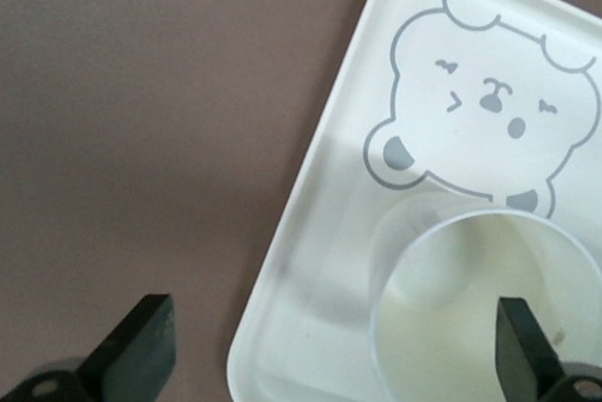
**Which side would I find the cup near [451, 254] on relative to my fingers, left or right? Return JSON.**
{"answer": "right"}

**Which side would I find the tray near [480, 86] on relative to my fingers, left or right? Return JSON.**
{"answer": "right"}

**Before grasping, in my camera's picture, do I need to go up or down to point straight at the tray near [480, 86]? Return JSON.**
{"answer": "up"}

**Tell me the along-axis distance from the gripper's tips to the cup near [451, 254]. Measure in cm. Return JSON.**
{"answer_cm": 8.0}

